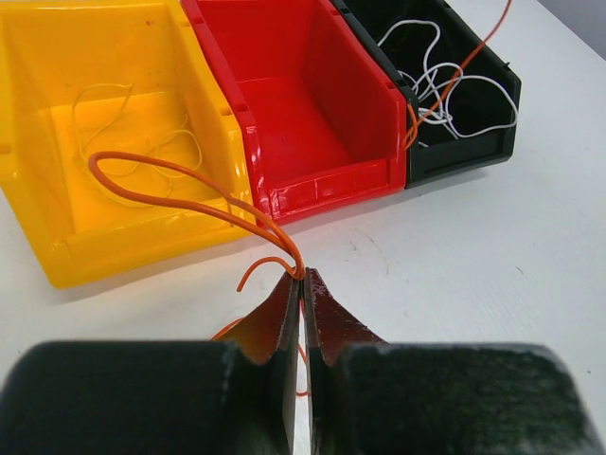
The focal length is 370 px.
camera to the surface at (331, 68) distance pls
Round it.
31 cm
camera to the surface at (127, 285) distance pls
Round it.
23 cm
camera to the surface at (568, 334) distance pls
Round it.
28 cm
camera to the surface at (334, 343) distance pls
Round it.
8 cm
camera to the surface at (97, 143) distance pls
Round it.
28 cm
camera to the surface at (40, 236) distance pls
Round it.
19 cm
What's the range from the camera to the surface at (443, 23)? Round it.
34 cm
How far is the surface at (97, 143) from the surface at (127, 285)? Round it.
12 cm
